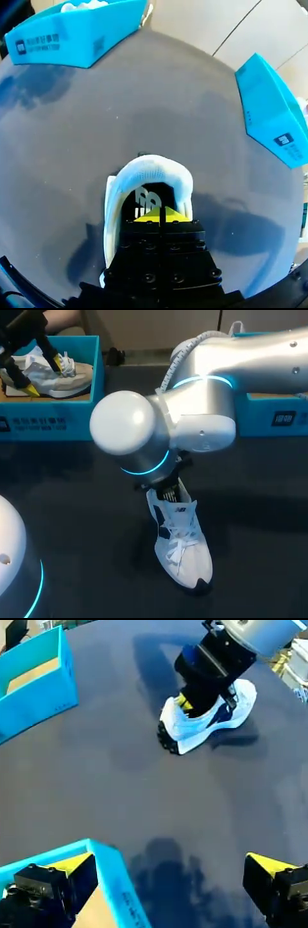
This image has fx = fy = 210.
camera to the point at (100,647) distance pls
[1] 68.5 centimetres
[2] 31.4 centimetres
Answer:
1
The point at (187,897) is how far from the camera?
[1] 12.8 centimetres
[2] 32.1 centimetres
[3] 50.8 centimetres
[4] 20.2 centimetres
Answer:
2
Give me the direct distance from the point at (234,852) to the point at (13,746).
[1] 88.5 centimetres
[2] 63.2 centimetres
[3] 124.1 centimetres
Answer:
2
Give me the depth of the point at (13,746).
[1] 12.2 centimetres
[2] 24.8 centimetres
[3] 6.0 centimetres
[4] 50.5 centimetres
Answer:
4
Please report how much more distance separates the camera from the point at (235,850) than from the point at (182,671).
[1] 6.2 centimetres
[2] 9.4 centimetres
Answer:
2
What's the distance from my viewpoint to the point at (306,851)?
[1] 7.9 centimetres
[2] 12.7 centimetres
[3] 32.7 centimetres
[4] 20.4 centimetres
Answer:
3
